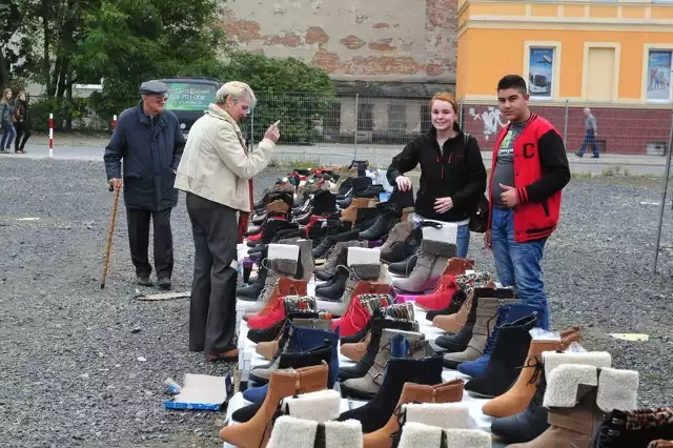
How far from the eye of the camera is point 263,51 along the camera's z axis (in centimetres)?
4322

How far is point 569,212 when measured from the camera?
56.1 ft

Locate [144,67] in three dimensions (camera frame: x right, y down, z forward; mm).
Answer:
(-6588, -5361, 34625)

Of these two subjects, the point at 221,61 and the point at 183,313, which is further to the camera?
the point at 221,61

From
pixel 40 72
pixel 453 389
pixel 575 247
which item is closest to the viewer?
pixel 453 389

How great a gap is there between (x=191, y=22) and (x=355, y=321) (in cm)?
3296

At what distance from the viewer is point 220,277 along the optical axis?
6383 mm

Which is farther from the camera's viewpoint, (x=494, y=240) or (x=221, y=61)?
(x=221, y=61)

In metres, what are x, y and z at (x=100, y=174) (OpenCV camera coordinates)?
(-5.11, -1.08, 21.83)

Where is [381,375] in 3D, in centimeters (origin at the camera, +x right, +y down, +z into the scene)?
(18, 60, 400)

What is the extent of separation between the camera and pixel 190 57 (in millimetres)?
35594

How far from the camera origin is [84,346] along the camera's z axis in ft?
22.5

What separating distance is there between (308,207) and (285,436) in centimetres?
601

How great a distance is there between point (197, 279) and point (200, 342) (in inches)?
17.3

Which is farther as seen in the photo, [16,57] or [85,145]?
[16,57]

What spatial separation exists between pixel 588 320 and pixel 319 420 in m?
5.34

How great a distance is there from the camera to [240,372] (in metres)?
4.85

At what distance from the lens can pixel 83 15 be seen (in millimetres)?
34781

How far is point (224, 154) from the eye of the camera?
20.3 feet

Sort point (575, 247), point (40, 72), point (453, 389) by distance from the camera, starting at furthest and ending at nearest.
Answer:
point (40, 72)
point (575, 247)
point (453, 389)

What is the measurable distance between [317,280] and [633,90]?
101 feet

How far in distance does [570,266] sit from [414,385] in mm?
8108

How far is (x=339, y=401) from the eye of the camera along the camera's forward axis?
3404 mm
